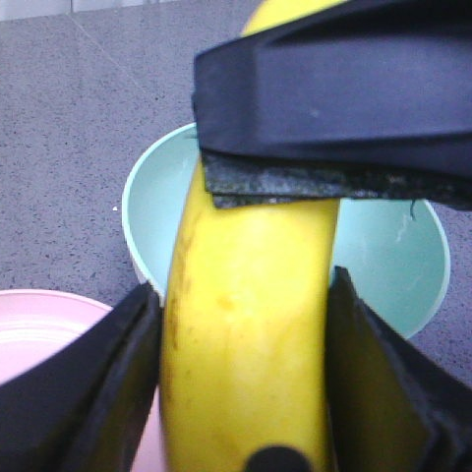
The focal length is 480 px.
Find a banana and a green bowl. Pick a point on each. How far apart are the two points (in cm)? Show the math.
Banana: at (243, 381), depth ≈ 9.8 cm
Green bowl: at (391, 243), depth ≈ 33.7 cm
Offset in the image plane ≈ 9.9 cm
Depth offset = 33.7 − 9.8 = 23.9 cm
Total distance = √(offset in the image plane² + depth offset²) = √(9.9² + 23.9²) = 25.9 cm
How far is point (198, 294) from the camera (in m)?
0.101
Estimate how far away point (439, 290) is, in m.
0.266
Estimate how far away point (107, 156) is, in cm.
44.2
